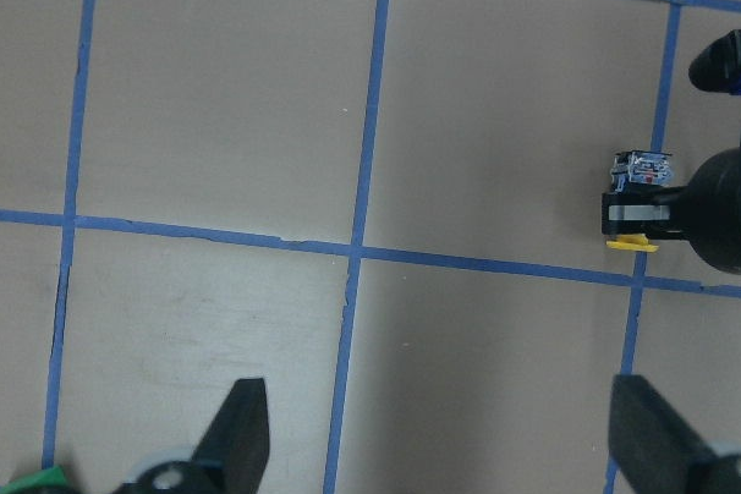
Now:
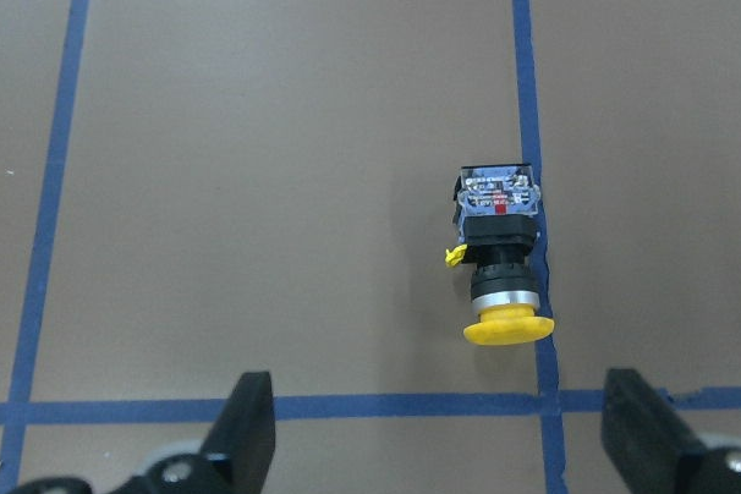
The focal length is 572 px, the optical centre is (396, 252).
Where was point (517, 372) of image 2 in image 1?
[623, 263]
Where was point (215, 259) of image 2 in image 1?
[464, 178]
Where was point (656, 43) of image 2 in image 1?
out of view
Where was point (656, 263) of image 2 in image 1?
hidden
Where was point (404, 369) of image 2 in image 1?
[563, 254]
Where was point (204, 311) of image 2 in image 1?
[457, 208]
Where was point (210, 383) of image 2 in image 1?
[458, 248]
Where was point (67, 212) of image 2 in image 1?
[379, 138]
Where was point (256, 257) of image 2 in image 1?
[487, 180]
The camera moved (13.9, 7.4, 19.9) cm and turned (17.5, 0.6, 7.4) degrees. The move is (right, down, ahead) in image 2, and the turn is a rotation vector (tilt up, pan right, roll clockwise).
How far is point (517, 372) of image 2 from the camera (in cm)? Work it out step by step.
In image 1: (623, 263)
Lens distortion: small
Without the rotation = (623, 263) rotated by (-17.5, -0.6, -7.4) degrees = (638, 412)
Shift in x = 638 - 517 = 121 px
Pixels from centre = 638 - 396 = 242 px
Depth = (focal length * move right - pixels from centre * move ahead) / shift = (572 * 13.9 - 242 * 19.9) / 121 = (7950.8 - 4815.8) / 121 = 3135 / 121 = 25.9 cm
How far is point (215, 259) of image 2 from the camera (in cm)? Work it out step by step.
In image 1: (464, 178)
Lens distortion: small
Without the rotation = (464, 178) rotated by (-17.5, -0.6, -7.4) degrees = (459, 346)
Shift in x = 459 - 215 = 244 px
Pixels from centre = 459 - 396 = 63 px
Depth = (focal length * move right - pixels from centre * move ahead) / shift = (572 * 13.9 - 63 * 19.9) / 244 = (7950.8 - 1253.7) / 244 = 6697.1 / 244 = 27.4 cm
